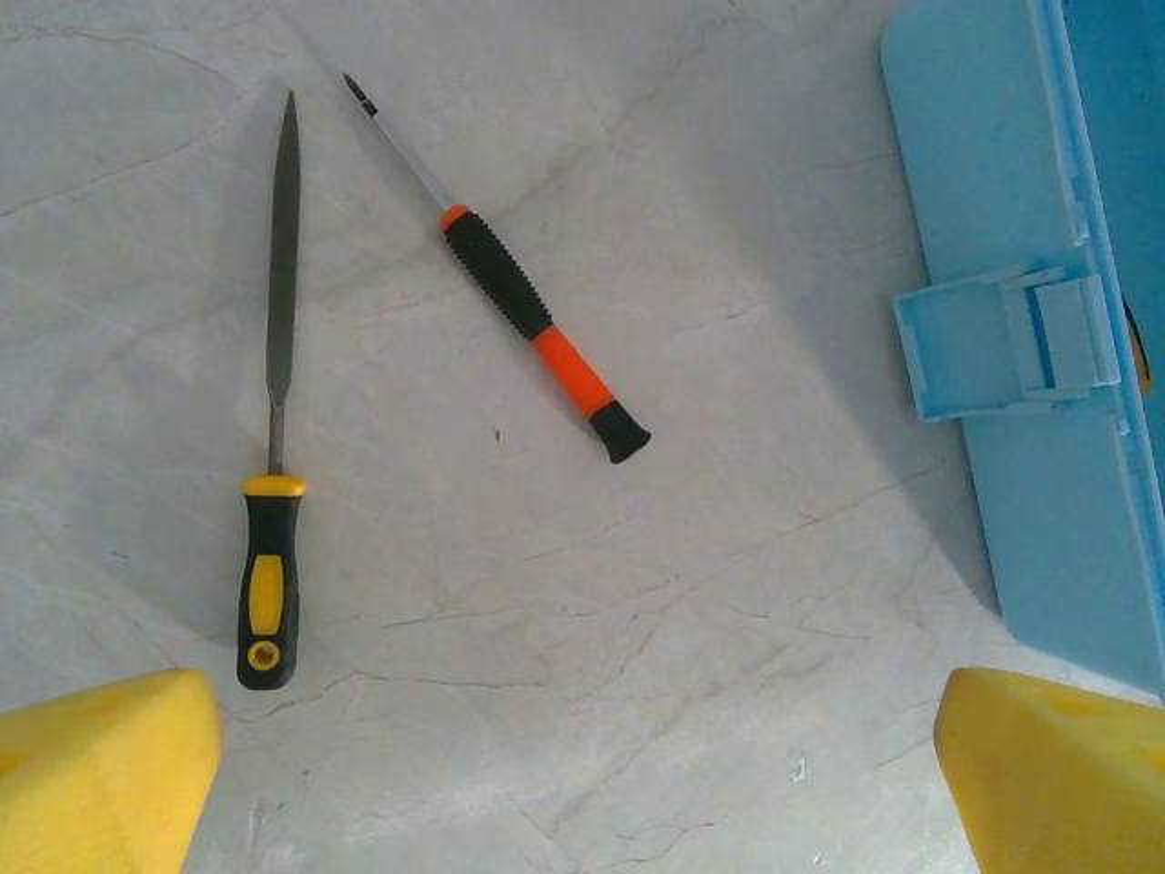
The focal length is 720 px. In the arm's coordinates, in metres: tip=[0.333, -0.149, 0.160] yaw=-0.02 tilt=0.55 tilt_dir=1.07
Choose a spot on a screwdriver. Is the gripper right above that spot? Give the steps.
Screwdriver: at (503, 272)
Where the gripper would land: (453, 564)
Offset right in the image ≈ 0.014 m
Offset up in the image ≈ 0.090 m
Image right, in the arm's axes = (cos(yaw), sin(yaw)) = (cos(-0.02), sin(-0.02)) = (1.000, -0.020)
Image up, in the arm's axes = (-sin(yaw), cos(yaw)) = (0.020, 1.000)
Move = offset right × image right + offset up × image up = 0.014 × (1.000, -0.020) + 0.090 × (0.020, 1.000) = (0.016, 0.090) m
Goal = tip + move = (0.333, -0.149) + (0.016, 0.090) = (0.349, -0.059) m
Distance to move = √(0.016² + 0.090²) = 0.091 m
Lined up (within 0.02 m)? 0.091 ≥ 0.02, so no
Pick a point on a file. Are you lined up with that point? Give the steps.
File: at (279, 337)
Where the gripper would land: (453, 564)
Offset right in the image ≈ -0.051 m
Offset up in the image ≈ 0.069 m
Image right, in the arm's axes = (cos(yaw), sin(yaw)) = (cos(-0.02), sin(-0.02)) = (1.000, -0.020)
Image up, in the arm's axes = (-sin(yaw), cos(yaw)) = (0.020, 1.000)
Move = offset right × image right + offset up × image up = -0.051 × (1.000, -0.020) + 0.069 × (0.020, 1.000) = (-0.050, 0.070) m
Goal = tip + move = (0.333, -0.149) + (-0.050, 0.070) = (0.283, -0.079) m
Distance to move = √((-0.050)² + 0.070²) = 0.086 m
Lined up (within 0.02 m)? 0.086 ≥ 0.02, so no
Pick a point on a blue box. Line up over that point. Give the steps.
Blue box: at (992, 182)
Where the gripper would land: (453, 564)
Offset right in the image ≈ 0.164 m
Offset up in the image ≈ 0.119 m
Image right, in the arm's axes = (cos(yaw), sin(yaw)) = (cos(-0.02), sin(-0.02)) = (1.000, -0.020)
Image up, in the arm's axes = (-sin(yaw), cos(yaw)) = (0.020, 1.000)
Move = offset right × image right + offset up × image up = 0.164 × (1.000, -0.020) + 0.119 × (0.020, 1.000) = (0.166, 0.116) m
Goal = tip + move = (0.333, -0.149) + (0.166, 0.116) = (0.499, -0.033) m
Distance to move = √(0.166² + 0.116²) = 0.203 m
Lined up before the move (within 0.02 m)? 0.203 ≥ 0.02, so no
